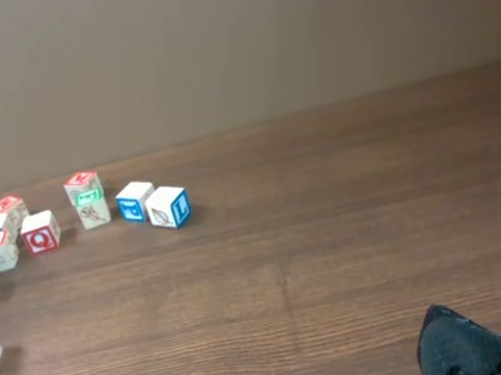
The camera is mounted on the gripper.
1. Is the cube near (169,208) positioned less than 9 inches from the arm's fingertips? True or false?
false
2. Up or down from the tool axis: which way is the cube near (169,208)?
down
